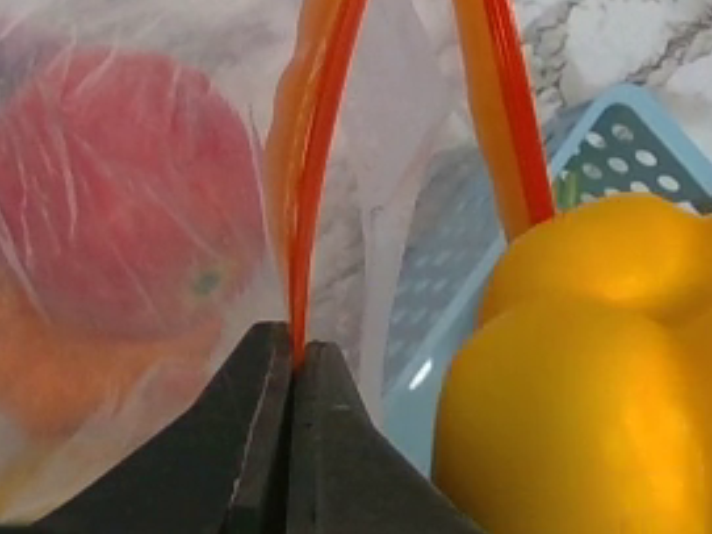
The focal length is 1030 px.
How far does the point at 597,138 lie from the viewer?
413 millimetres

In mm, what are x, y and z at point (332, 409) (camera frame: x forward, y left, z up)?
(112, 3, -15)

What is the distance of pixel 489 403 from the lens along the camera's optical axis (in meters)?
0.107

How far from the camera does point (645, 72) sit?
1.642 ft

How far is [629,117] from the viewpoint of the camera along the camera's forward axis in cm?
39.2

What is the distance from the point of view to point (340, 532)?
3.15 inches

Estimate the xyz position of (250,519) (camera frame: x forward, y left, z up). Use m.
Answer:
(0.083, 0.009, -0.020)

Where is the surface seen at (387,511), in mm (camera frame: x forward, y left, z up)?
(86, -3, -20)

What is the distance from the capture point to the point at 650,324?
0.110 metres

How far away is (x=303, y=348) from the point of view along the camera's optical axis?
139mm

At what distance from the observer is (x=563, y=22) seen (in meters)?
0.480

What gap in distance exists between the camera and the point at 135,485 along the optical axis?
8.9cm
